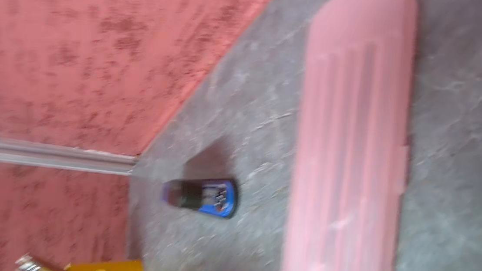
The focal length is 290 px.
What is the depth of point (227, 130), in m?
0.35
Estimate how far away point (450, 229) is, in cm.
14.8
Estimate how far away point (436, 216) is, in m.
0.15
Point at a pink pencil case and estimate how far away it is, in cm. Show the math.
Location: (348, 171)
Edge pixels: (294, 164), (407, 178)
Size in the image = √((407 − 294)² + (178 − 164)²) = 114 px
True size ≈ 8.1 cm
Depth = focal length × true size ÷ size in the image = 290 × 8.1 ÷ 114 = 20.6 cm
